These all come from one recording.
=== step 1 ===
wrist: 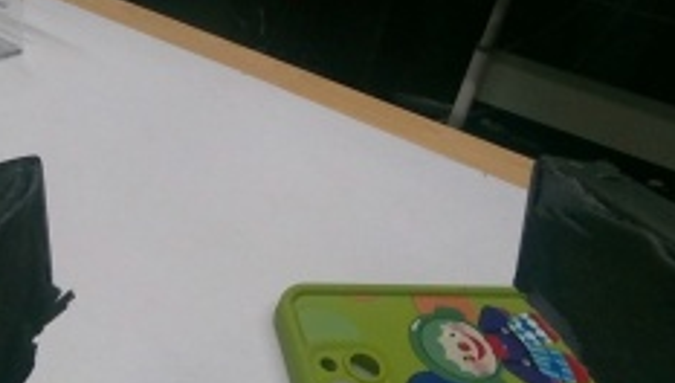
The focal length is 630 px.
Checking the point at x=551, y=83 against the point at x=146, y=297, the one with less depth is the point at x=146, y=297.
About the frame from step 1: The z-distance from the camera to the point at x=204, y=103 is 17.5 in.
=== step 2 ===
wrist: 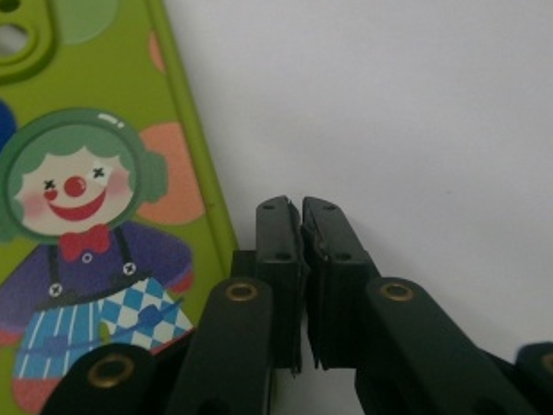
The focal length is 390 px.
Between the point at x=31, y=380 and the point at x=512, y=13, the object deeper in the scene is the point at x=512, y=13.
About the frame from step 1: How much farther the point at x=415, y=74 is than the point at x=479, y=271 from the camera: 59.2 in.
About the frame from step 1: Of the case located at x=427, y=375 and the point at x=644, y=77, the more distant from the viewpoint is the point at x=644, y=77.
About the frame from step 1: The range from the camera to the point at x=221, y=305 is 11.2 in.
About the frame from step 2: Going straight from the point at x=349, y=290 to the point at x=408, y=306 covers 0.5 in.
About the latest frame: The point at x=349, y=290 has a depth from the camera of 3.0 in.
